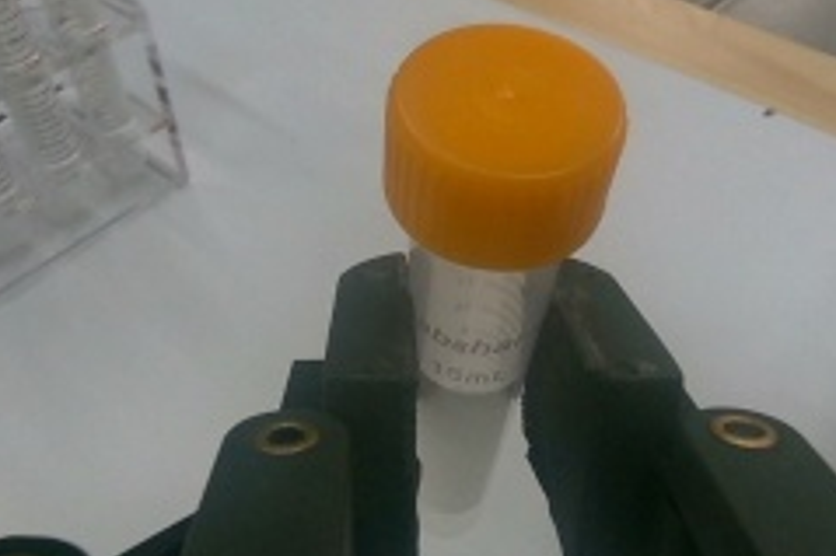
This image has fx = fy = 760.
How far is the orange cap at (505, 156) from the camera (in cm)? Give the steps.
Real size ~ 2.0 cm
Endpoints: (505, 26), (505, 267)
Size in the image = 267 - 26 = 241 px
Depth = focal length * real size / size in the image = 760 * 2.0 / 241 = 6.3 cm
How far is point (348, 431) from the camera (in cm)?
7.4
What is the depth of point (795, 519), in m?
0.061
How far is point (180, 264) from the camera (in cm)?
27.2
